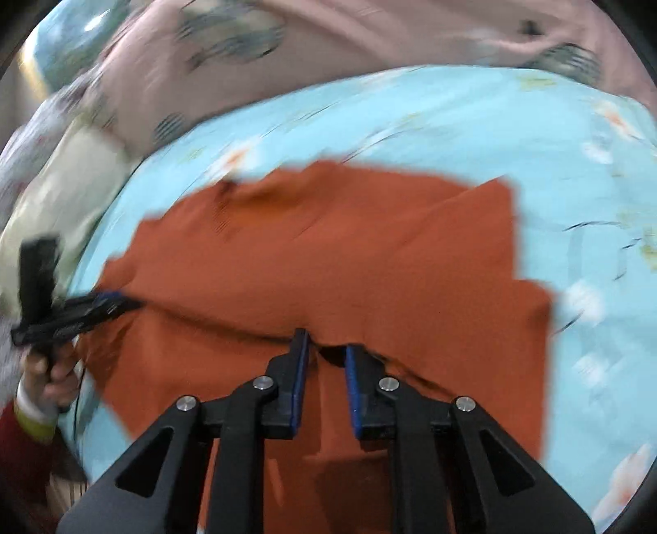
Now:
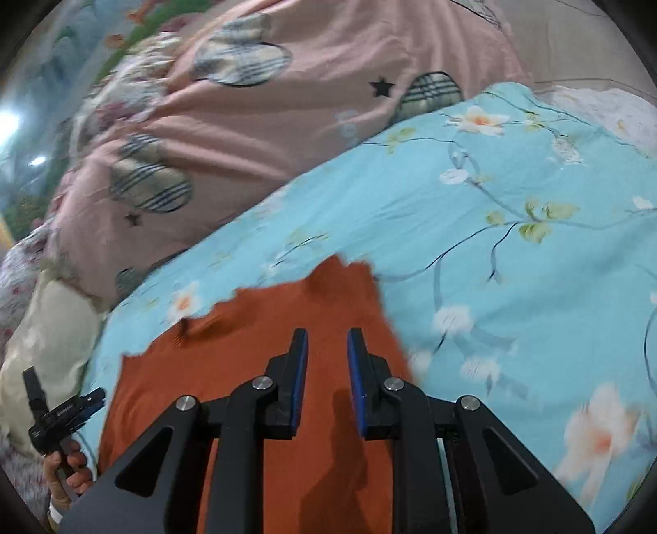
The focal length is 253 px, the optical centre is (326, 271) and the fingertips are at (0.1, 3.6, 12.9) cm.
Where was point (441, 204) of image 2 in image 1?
[581, 170]
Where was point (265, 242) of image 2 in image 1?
[363, 115]
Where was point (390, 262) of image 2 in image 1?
[528, 199]
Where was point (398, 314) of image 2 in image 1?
[530, 262]
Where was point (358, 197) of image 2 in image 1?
[492, 113]
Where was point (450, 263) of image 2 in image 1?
[588, 238]
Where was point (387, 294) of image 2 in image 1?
[522, 234]
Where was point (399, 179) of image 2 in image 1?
[538, 120]
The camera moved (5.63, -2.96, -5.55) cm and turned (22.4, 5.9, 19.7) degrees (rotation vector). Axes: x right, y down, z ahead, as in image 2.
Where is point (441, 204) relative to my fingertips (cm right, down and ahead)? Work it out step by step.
In image 1: (581, 170)
Lens distortion: too large to triangulate
Depth ≈ 22.7 cm
Right of the camera ≈ 11.4 cm
Down from the camera ≈ -6.7 cm
Offset = (right, down, depth) - fingertips = (11.4, -6.7, 22.7) - (0.1, 3.6, 12.9) = (11.3, -10.3, 9.8) cm
Would the fingertips close on that exact spot? no
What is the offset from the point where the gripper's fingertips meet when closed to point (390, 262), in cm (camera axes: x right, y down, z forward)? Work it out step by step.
In image 1: (528, 199)
Lens distortion: too large to triangulate
Depth ≈ 22.1 cm
Right of the camera = (x - centre x) × depth / focal length = (390 - 326) × 22.1 / 253 = 5.6 cm
Down from the camera = (y - centre y) × depth / focal length = (262 - 271) × 22.1 / 253 = -0.8 cm
Offset = (right, down, depth) - fingertips = (5.6, -0.8, 22.1) - (0.1, 3.6, 12.9) = (5.5, -4.4, 9.2) cm
Would the fingertips close on that exact spot? no
